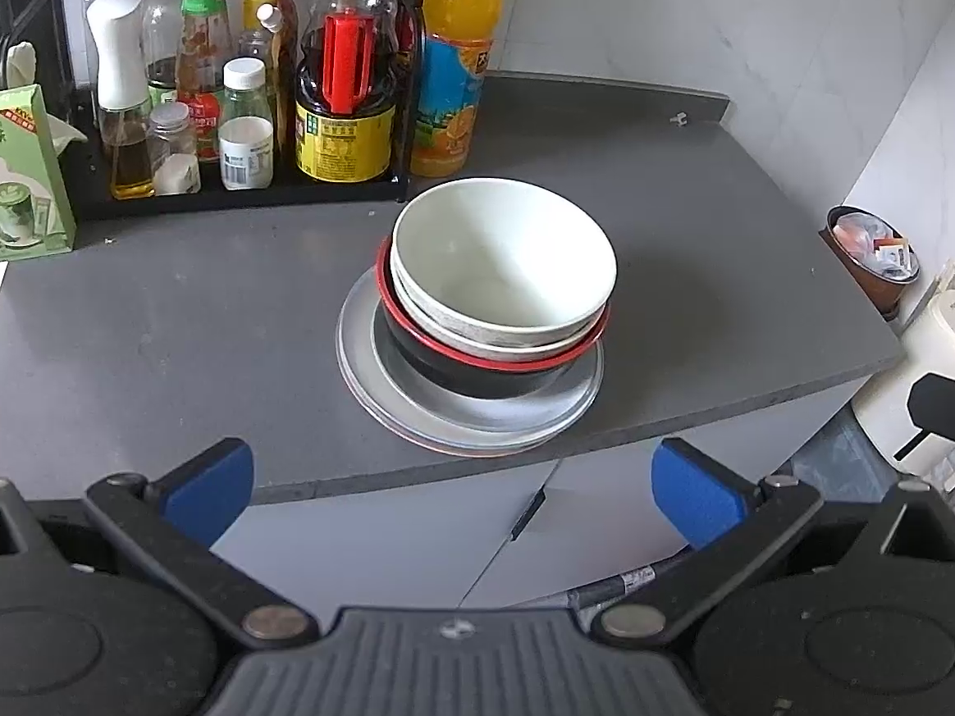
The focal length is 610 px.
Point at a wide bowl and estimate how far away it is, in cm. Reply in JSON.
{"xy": [504, 263], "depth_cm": 48.6}
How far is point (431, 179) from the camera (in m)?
0.677
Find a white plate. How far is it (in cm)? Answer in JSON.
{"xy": [577, 385], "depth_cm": 45.3}
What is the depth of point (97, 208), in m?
0.538
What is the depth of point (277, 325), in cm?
50.4
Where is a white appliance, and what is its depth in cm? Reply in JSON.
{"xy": [946, 340], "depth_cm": 70.0}
